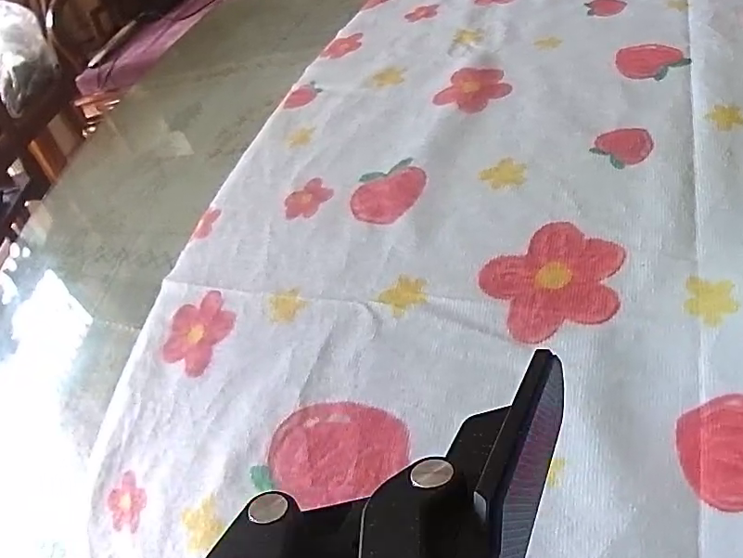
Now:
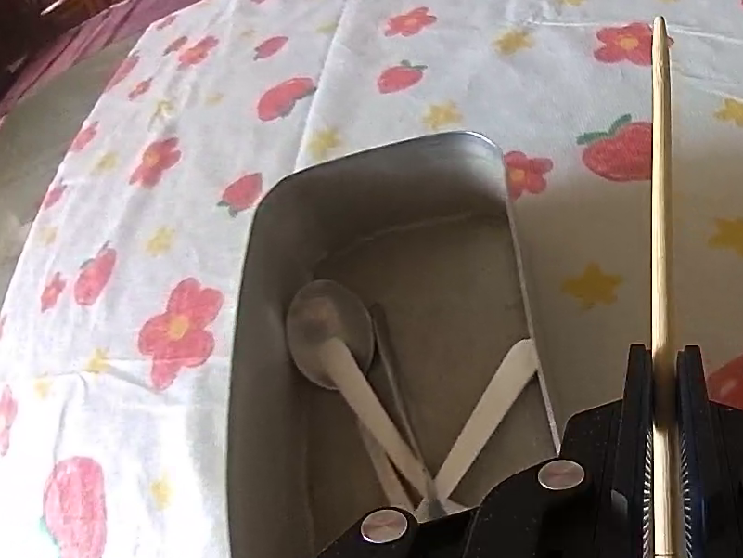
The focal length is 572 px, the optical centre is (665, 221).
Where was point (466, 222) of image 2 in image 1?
out of view
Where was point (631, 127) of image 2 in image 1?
out of view
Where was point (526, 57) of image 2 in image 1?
out of view
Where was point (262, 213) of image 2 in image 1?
out of view
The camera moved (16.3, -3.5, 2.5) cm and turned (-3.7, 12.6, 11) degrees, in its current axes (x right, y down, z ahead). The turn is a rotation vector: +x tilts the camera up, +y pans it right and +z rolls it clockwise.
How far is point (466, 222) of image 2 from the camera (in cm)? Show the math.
In image 1: out of view, so can't triangulate
Estimated depth: about 27.4 cm
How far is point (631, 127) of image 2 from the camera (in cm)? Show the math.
In image 1: out of view, so can't triangulate
Estimated depth: about 32.4 cm
